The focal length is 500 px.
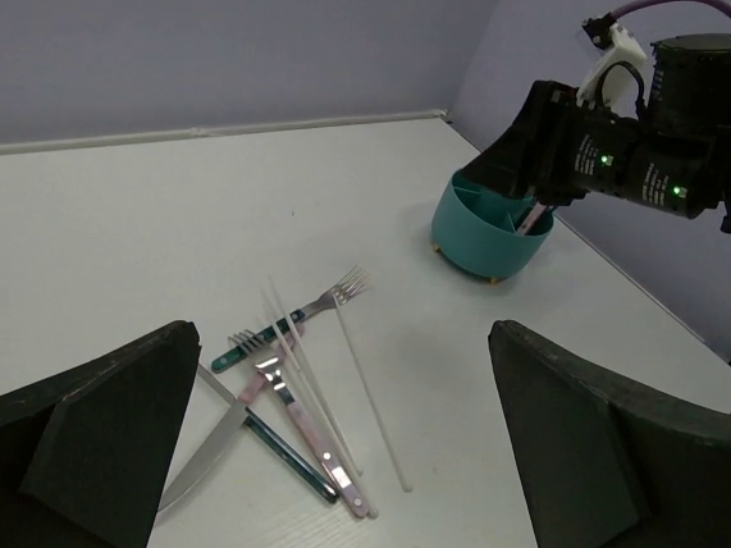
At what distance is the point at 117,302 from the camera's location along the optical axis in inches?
19.41

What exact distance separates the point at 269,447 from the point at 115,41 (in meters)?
0.536

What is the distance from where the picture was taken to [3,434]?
0.235ft

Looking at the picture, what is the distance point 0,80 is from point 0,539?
0.689m

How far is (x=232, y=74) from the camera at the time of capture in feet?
2.441

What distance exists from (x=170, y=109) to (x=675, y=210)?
0.657m

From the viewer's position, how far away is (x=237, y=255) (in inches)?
23.06

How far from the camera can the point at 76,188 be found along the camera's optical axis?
59.1 centimetres

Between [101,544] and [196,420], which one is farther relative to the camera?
[196,420]

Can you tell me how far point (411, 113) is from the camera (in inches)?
39.83

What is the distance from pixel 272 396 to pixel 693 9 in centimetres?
76.4

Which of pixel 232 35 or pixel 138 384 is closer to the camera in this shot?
pixel 138 384

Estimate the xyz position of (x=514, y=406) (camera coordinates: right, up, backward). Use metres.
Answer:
(0.038, -0.034, -0.129)

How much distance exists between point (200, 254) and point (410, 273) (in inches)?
10.26

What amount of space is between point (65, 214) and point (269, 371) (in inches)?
11.97

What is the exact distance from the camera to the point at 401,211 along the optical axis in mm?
745

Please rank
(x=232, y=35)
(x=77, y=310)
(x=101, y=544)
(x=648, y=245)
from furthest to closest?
(x=648, y=245), (x=232, y=35), (x=77, y=310), (x=101, y=544)

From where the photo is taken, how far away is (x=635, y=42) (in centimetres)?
39.9

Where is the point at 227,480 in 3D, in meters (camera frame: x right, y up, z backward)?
(-0.112, -0.168, -0.403)

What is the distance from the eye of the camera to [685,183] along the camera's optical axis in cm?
34.9

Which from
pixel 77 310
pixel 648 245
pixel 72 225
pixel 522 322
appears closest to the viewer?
pixel 77 310

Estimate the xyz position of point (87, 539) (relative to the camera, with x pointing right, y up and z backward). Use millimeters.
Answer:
(-52, -50, -93)
